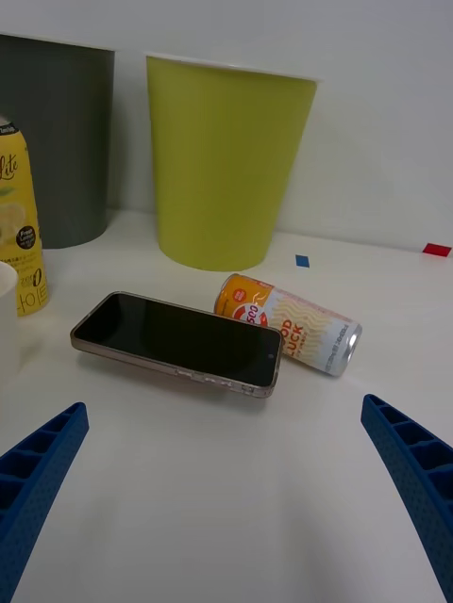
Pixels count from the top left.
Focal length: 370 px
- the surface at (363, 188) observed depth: 58.4 cm.
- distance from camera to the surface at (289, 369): 34.0 cm.
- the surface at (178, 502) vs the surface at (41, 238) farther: The surface at (41, 238).
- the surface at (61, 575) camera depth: 18.8 cm.
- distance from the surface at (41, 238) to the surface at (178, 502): 37.3 cm.
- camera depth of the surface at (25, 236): 32.2 cm.
